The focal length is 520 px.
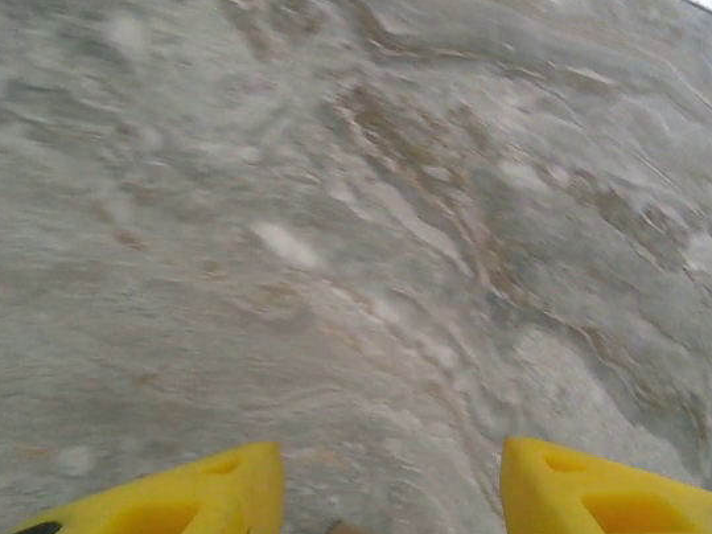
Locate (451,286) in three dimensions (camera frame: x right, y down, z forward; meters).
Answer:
(0.049, 0.010, 0.267)

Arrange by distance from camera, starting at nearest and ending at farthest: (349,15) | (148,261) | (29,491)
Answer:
1. (29,491)
2. (148,261)
3. (349,15)

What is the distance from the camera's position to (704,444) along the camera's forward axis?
32.4 cm

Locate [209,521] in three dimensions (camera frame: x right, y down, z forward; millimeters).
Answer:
(-18, 31, 64)

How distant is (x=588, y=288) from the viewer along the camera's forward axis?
0.31m

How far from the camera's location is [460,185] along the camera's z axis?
285 millimetres

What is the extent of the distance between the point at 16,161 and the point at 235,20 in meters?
0.12

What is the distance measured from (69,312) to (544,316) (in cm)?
23.4

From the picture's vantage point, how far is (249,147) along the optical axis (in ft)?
0.78

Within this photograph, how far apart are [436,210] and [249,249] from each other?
103 millimetres

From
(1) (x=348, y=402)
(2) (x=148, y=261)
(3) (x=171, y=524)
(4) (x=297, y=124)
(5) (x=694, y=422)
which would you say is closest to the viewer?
(3) (x=171, y=524)

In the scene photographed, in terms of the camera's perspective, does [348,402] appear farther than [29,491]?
Yes

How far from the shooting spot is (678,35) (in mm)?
421

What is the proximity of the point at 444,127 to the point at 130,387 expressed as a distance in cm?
20.4

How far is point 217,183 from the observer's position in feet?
0.75

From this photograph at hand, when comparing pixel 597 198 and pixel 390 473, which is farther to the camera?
pixel 597 198

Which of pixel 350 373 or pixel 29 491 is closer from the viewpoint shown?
pixel 29 491

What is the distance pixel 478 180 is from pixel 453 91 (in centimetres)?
5.4

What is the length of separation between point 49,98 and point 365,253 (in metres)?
0.14

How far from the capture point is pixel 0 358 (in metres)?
0.18

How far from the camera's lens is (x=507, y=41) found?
32.8 cm

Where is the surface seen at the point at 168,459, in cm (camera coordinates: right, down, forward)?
(-7.0, 7.2, 19.6)

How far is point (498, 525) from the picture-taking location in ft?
0.81
